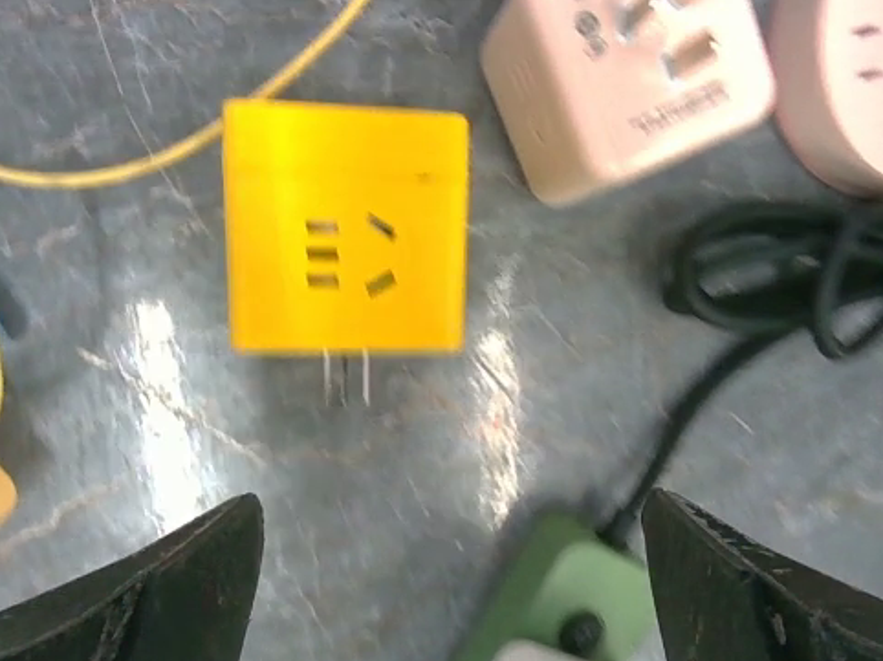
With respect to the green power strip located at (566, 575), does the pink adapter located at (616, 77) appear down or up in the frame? up
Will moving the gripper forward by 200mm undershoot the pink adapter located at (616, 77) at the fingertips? nope
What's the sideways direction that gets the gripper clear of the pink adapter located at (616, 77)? left
